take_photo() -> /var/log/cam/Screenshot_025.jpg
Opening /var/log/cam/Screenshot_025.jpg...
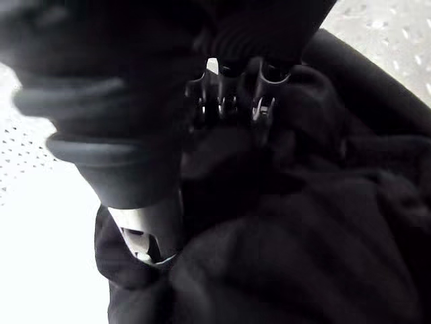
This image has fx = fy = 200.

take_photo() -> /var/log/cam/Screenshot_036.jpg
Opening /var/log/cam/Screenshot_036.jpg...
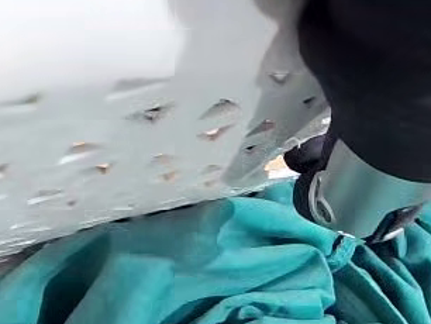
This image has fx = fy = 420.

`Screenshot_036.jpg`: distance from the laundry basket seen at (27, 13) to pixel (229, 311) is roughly twelve centimetres
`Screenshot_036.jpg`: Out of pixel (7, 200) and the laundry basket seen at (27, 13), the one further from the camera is pixel (7, 200).
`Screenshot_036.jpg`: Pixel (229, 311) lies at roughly fourteen centimetres from the camera.
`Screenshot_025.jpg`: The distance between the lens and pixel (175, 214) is seven centimetres.
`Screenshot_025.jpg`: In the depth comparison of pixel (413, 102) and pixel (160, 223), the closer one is pixel (160, 223).
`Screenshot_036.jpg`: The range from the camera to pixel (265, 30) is six centimetres.
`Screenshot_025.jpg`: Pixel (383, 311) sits seven centimetres from the camera.
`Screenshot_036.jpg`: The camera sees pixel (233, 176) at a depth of twelve centimetres.
